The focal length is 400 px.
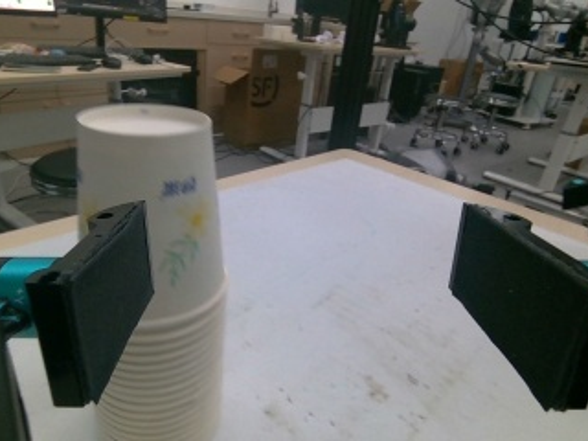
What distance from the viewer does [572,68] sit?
1386 millimetres

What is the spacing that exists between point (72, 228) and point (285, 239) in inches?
9.15

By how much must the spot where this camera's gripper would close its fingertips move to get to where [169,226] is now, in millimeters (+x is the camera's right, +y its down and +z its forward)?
(-50, -5, 39)

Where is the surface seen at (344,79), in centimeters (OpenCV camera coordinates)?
(18.0, -50.9, 145.7)

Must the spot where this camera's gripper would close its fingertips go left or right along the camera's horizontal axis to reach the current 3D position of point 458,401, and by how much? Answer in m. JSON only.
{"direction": "right", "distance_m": 0.110}

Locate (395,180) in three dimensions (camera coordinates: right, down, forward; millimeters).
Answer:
(165, -65, 665)

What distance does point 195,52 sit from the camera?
2695 millimetres

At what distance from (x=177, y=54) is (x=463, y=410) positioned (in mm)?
2788

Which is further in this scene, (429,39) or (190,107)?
(429,39)

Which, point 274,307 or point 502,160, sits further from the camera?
point 502,160

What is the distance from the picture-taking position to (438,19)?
453.0cm

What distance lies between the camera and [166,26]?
248.2cm

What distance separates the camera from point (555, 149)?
2.412m

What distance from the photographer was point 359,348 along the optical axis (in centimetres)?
31.3

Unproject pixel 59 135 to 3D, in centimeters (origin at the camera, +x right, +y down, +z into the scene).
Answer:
(-105.1, -38.4, 171.0)

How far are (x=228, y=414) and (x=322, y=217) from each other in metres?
0.298

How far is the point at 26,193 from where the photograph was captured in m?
1.832

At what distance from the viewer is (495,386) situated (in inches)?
11.60

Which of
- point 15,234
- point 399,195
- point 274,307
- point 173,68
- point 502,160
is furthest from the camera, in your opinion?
point 502,160

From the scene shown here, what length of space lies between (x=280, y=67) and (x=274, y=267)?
8.136 ft

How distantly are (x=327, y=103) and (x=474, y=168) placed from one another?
45.44 inches

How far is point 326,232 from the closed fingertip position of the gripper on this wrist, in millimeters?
363

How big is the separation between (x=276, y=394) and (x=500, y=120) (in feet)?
16.611

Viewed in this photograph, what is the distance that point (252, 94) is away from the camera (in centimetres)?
258.7

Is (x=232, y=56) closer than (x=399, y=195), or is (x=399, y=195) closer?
(x=399, y=195)

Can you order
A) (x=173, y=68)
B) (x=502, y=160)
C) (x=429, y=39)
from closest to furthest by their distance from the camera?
(x=173, y=68) → (x=502, y=160) → (x=429, y=39)

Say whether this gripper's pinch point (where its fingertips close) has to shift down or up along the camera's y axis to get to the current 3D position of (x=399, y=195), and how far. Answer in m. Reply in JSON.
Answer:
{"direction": "up", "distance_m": 0.044}
